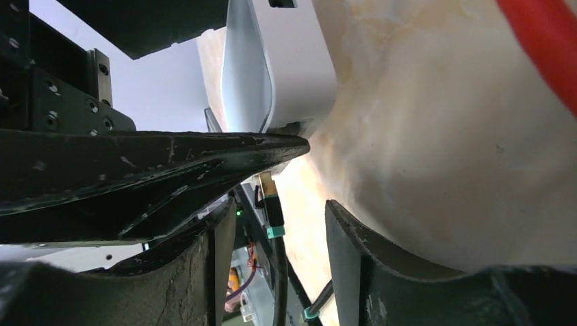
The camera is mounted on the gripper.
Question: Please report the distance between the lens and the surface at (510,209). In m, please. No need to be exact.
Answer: 0.07m

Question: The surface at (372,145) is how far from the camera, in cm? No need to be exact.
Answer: 12cm

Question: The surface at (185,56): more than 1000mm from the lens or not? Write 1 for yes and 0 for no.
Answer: 0

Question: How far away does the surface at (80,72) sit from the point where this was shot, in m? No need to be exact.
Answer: 0.14m

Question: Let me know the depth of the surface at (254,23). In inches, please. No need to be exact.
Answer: 4in

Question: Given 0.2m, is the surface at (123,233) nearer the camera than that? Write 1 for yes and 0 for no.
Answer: 1

